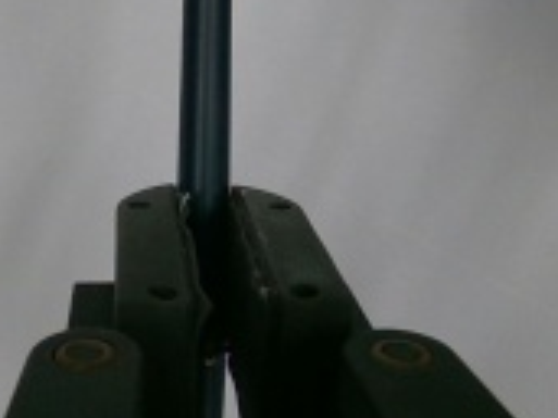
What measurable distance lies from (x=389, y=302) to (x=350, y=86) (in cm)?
5.4

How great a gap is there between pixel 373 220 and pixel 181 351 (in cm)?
11.0

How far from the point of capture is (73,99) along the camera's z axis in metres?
0.161

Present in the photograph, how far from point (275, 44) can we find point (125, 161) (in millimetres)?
44

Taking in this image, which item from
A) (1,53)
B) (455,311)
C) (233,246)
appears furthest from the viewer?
(455,311)

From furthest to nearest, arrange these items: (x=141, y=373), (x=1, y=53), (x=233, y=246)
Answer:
1. (x=1, y=53)
2. (x=233, y=246)
3. (x=141, y=373)

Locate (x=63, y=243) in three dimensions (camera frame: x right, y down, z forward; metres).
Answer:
(-0.052, 0.008, 0.164)

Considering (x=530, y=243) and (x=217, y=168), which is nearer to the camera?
(x=217, y=168)

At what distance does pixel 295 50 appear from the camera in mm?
170

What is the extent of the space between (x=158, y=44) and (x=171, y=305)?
101 millimetres

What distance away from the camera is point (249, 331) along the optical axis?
0.274 ft

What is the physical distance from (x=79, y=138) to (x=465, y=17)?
94 millimetres

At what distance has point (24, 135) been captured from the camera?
0.160 metres

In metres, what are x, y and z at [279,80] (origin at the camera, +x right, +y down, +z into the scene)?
(-0.001, -0.030, 0.170)

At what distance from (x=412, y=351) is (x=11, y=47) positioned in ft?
0.401

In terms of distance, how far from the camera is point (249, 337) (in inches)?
3.27

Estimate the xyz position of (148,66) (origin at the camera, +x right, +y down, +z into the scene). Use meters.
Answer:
(-0.031, -0.033, 0.164)

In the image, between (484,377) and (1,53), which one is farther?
(484,377)

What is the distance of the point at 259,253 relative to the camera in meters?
0.089

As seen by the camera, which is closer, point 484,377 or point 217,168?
point 217,168

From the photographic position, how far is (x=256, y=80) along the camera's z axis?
169 millimetres

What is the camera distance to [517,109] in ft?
0.598

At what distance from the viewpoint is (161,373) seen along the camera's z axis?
0.242 feet
